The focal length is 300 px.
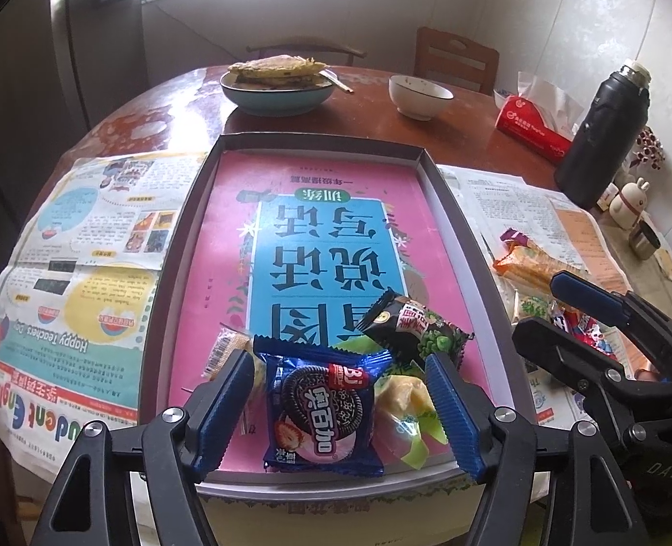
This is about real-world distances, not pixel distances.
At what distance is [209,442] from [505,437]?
82 millimetres

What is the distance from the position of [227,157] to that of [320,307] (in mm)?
190

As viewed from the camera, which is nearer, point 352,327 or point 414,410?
point 414,410

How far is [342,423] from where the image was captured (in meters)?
0.131

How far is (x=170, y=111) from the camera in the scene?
1.298 ft

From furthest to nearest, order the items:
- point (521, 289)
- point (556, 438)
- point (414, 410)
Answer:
1. point (521, 289)
2. point (414, 410)
3. point (556, 438)

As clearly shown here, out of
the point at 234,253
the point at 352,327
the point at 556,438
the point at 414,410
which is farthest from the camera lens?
the point at 234,253

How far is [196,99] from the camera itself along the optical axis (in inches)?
16.94

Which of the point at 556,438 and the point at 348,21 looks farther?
the point at 348,21

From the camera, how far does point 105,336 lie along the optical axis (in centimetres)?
17.1

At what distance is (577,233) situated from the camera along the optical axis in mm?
330

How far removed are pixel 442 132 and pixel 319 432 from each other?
0.476 m

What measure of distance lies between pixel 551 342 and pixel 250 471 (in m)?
0.161

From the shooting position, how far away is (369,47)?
1050 mm

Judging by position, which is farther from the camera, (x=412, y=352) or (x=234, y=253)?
(x=234, y=253)

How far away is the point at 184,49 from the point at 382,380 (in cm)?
139.8

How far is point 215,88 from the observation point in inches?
18.35

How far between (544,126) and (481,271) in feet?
1.611

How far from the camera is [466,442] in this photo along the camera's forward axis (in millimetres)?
70

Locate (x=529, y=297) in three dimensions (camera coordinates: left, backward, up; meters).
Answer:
(-0.156, -0.205, -0.020)

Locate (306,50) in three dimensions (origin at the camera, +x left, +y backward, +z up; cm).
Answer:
(13.0, -100.2, 93.6)

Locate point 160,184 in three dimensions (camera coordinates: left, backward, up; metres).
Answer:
(0.190, -0.276, 0.097)

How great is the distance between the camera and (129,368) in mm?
163
